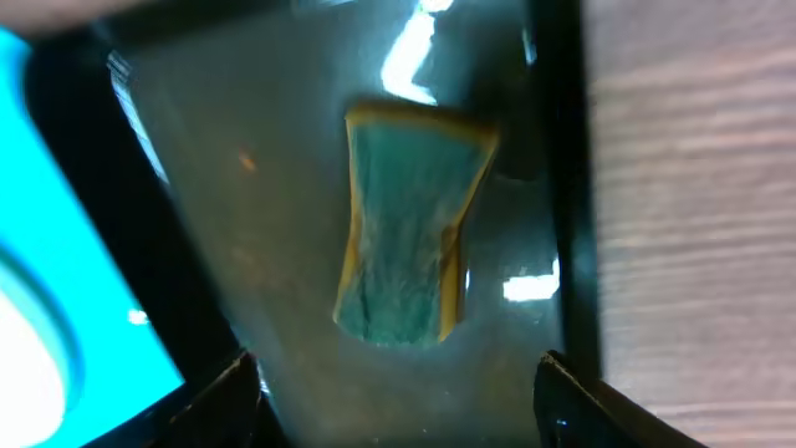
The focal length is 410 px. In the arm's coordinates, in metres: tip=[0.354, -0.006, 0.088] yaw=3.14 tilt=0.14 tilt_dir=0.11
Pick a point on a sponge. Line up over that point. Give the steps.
Sponge: at (404, 224)
Spot straight below the gripper: (420, 238)
Offset right in the image ≈ -0.006 m
Offset up in the image ≈ 0.005 m
Image right, in the arm's axes = (cos(yaw), sin(yaw)) = (cos(3.14), sin(3.14)) = (-1.000, 0.002)
Image up, in the arm's axes = (-sin(yaw), cos(yaw)) = (-0.002, -1.000)
Move = offset right * image right + offset up * image up = -0.006 * (-1.000, 0.002) + 0.005 * (-0.002, -1.000) = (0.006, -0.005) m
New position = tip + move = (0.354, -0.006) + (0.006, -0.005) = (0.360, -0.011) m
Distance to move = sqrt(0.006^2 + (-0.005)^2) = 0.008 m
Already lined up (within 0.02 m)? 0.008 < 0.02, so yes
